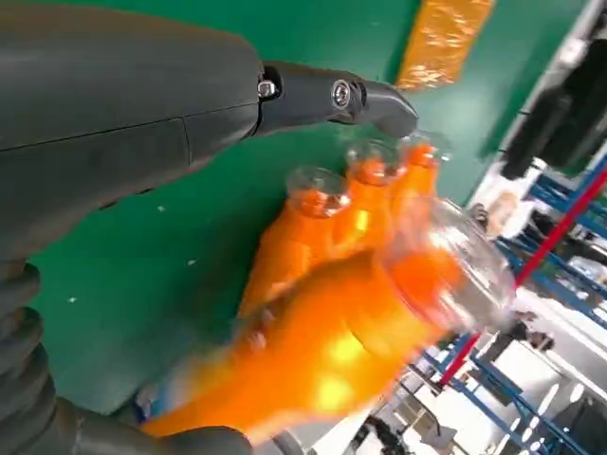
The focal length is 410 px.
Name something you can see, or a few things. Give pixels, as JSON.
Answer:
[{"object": "held bottle", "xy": [336, 341]}]

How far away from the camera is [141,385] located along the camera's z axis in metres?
0.43

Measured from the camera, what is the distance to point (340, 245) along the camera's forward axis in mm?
428

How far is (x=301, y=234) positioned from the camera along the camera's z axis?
0.39 m

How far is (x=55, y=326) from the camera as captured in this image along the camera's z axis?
29.9cm

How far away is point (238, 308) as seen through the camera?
479 millimetres

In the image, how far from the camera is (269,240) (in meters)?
0.41

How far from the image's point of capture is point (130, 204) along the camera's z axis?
0.28 m

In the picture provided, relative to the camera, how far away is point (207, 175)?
319 mm
